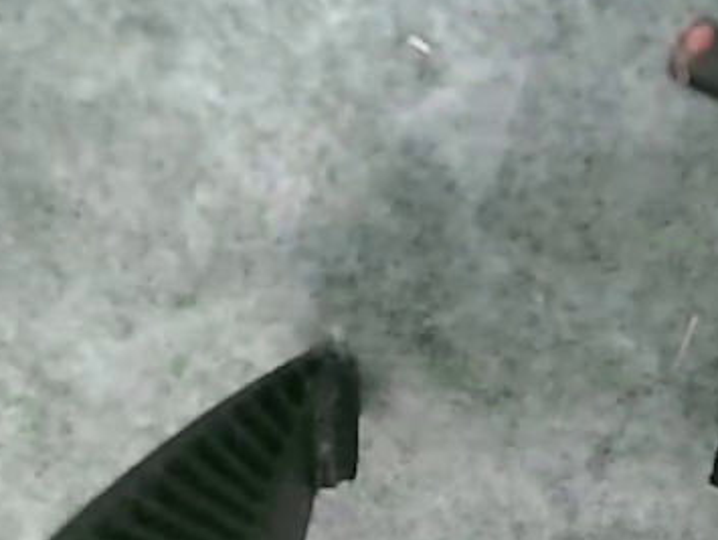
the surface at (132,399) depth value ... 0.123 metres.
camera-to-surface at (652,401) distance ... 0.120 metres.
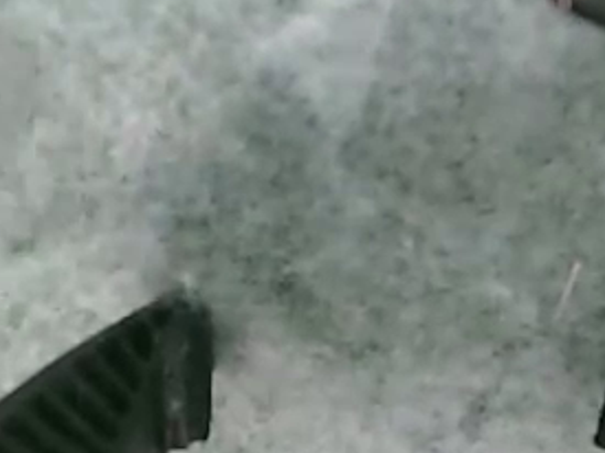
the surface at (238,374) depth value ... 0.123 metres.
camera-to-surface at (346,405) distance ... 0.125 metres.
